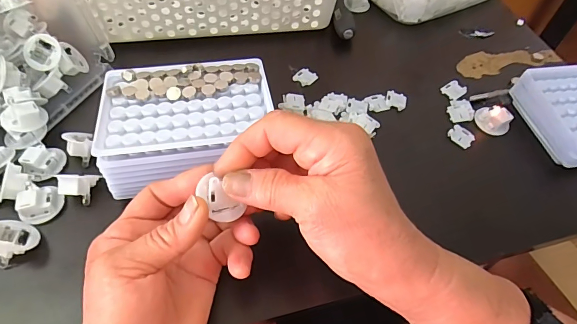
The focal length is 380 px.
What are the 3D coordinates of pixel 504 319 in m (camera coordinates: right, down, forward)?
(0.119, 0.087, 0.210)

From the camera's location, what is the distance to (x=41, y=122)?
323 mm

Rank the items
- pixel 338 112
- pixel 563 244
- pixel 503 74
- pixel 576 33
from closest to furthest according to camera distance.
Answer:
pixel 338 112 → pixel 503 74 → pixel 563 244 → pixel 576 33

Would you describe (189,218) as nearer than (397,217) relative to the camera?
No

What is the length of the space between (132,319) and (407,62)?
37.8 cm

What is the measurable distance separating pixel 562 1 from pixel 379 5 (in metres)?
0.507

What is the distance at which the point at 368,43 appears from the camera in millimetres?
458

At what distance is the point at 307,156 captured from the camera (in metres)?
0.205

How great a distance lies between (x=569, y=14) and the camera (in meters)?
0.731

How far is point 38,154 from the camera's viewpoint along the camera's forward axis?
1.019 feet

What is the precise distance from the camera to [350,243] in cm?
19.3

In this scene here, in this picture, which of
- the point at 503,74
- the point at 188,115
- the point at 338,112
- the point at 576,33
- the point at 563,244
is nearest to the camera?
the point at 188,115

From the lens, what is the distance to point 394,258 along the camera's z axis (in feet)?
0.637

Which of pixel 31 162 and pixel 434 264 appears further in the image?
pixel 31 162

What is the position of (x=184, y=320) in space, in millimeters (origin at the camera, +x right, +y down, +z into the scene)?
(-61, 94, 226)

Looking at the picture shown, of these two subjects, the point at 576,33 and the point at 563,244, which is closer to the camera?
the point at 563,244

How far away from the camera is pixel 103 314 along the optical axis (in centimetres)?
20.3

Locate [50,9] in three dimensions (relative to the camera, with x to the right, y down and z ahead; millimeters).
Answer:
(-273, -175, 437)

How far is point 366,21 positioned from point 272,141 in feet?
1.090

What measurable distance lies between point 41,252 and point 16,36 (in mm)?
209

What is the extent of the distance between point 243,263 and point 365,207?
0.282 feet

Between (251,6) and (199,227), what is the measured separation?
0.269 metres

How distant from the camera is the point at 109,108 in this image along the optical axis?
29.7 cm
